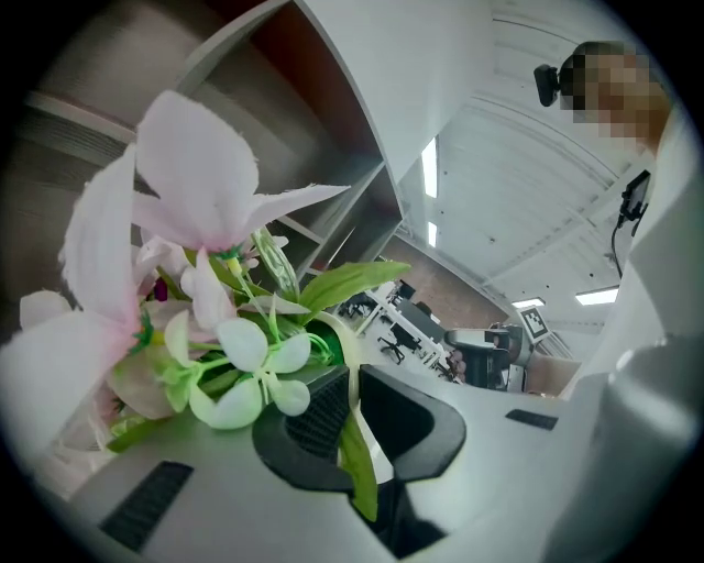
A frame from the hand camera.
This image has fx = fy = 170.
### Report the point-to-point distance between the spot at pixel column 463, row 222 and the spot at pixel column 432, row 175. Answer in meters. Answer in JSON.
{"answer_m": 1.59}

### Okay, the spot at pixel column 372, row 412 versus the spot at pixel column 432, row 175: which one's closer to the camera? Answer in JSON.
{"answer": "spot at pixel column 372, row 412"}

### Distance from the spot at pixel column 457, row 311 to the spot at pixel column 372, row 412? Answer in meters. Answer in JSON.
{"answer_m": 5.26}

